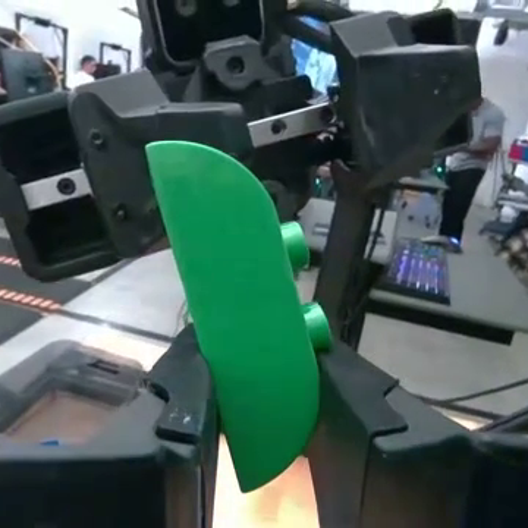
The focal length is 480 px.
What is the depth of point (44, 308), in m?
2.86
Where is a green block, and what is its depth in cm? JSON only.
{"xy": [233, 294], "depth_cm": 8.9}
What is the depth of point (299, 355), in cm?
8.8
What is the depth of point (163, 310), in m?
3.03
